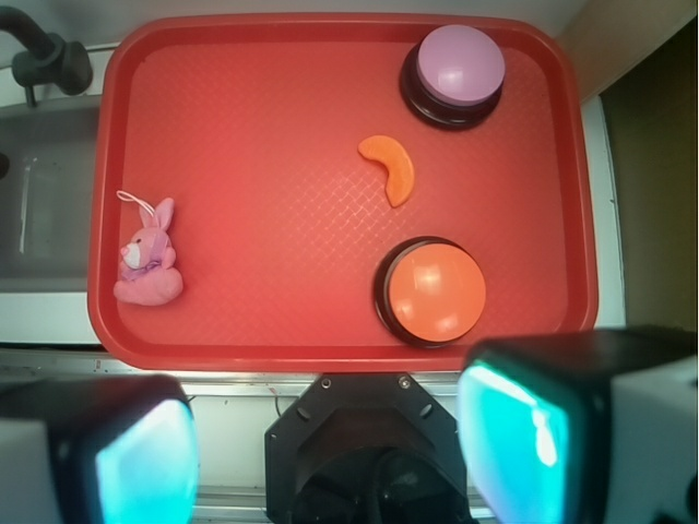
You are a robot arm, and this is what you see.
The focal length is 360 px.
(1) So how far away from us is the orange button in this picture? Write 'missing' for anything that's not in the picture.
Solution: 0.255 m.
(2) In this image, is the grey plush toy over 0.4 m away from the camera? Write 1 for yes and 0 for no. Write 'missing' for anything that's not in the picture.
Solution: missing
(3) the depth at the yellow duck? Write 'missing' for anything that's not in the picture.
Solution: missing
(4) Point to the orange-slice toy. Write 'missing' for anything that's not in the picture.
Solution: column 390, row 167
